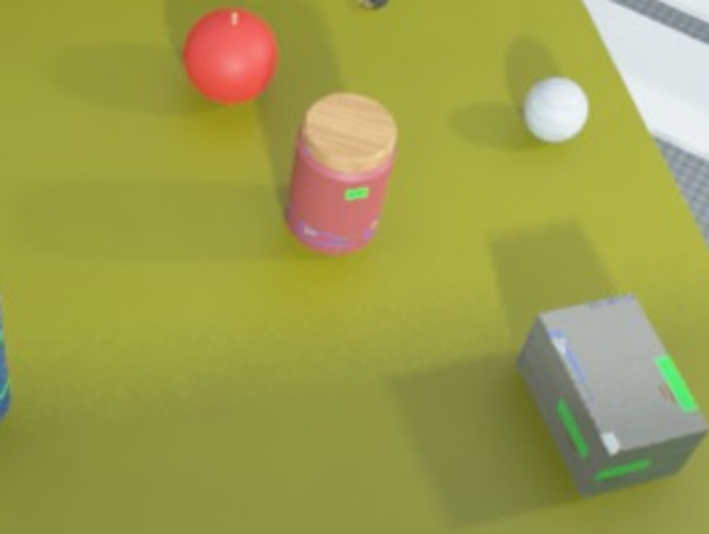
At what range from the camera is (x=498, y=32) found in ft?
4.207

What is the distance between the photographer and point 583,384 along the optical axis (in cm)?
96.9

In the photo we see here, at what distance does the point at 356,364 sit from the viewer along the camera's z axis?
3.380 ft

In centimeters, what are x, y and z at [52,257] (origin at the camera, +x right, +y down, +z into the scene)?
(-23.9, -0.8, 104.9)

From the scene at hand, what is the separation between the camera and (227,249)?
107.9cm

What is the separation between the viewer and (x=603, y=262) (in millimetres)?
1130

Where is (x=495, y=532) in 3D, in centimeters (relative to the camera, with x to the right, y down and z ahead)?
(10.1, 19.1, 96.0)

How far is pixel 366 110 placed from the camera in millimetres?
1034

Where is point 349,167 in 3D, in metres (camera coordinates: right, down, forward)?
(-0.004, -0.074, 1.007)

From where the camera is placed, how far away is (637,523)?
38.68 inches

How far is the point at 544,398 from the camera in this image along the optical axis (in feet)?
3.338

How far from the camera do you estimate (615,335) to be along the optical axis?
1000mm
